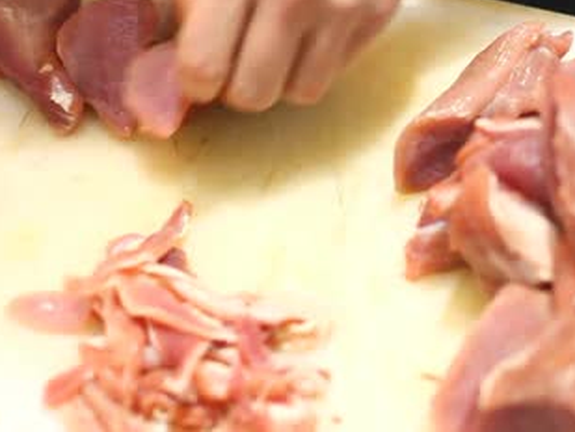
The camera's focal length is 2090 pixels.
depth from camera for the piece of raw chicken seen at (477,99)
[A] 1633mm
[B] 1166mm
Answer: [B] 1166mm
